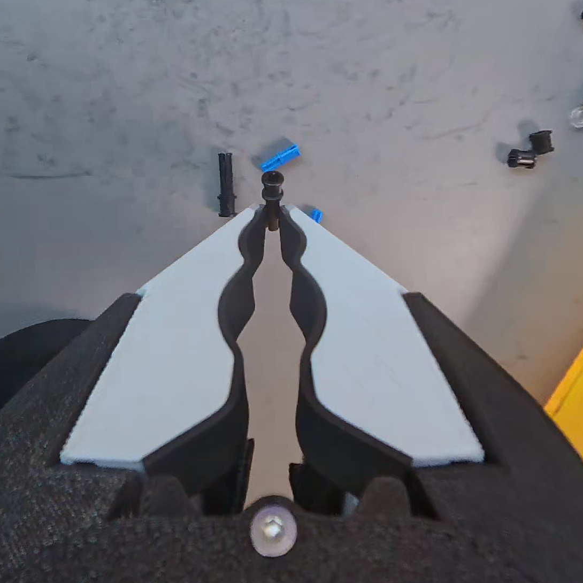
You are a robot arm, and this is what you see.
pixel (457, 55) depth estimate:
153 mm.
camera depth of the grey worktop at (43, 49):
141 mm.
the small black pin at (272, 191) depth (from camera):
136 mm.
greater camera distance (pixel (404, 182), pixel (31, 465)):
Pixel (404, 182).
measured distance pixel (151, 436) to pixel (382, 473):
35 mm.
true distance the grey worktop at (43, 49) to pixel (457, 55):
149 mm.
